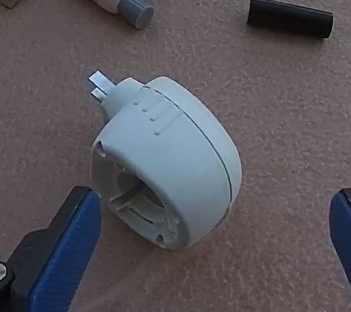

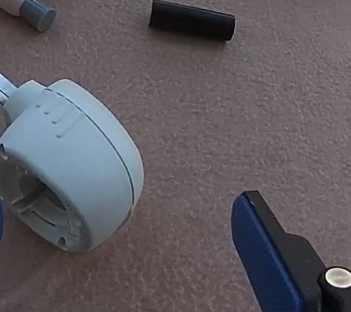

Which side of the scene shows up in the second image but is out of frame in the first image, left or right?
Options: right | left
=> right
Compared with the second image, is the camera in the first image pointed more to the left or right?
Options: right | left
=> left
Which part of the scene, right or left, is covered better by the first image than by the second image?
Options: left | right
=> left
